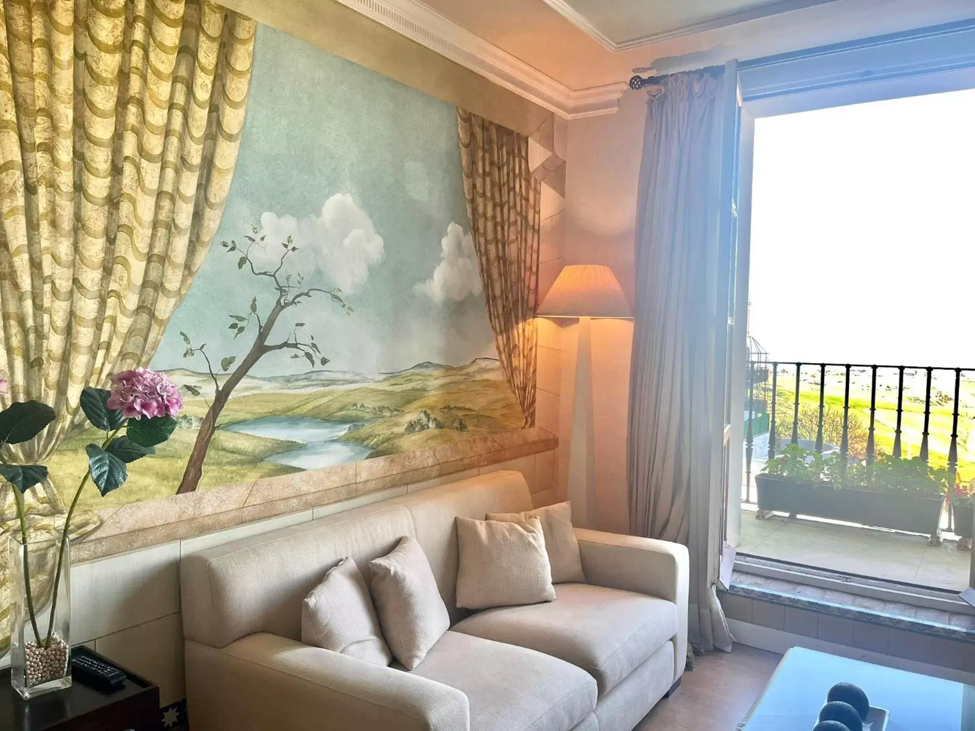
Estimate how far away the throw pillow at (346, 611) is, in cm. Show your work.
Edge pixels: (348, 557), (348, 656)
Actual span parallel to the image plane ~ 30.7 cm
Span in the image = 656 - 557 = 99 px
Focal length ~ 740 px
Distance from the camera = focal length * actual span / span in the image = 740 * 30.7 / 99 = 229.5 cm
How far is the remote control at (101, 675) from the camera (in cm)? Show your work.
Edge pixels: (69, 662), (124, 685)
Actual span parallel to the image plane ~ 15.3 cm
Span in the image = sqrt((124 - 69)**2 + (685 - 662)**2) = 60 px
Distance from the camera = focal length * actual span / span in the image = 740 * 15.3 / 60 = 188.7 cm
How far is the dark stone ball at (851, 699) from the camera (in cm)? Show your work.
Edge pixels: (829, 689), (869, 709)
Actual span parallel to the image plane ~ 13.5 cm
Span in the image = sqrt((869 - 829)**2 + (709 - 689)**2) = 45 px
Distance from the camera = focal length * actual span / span in the image = 740 * 13.5 / 45 = 222.0 cm
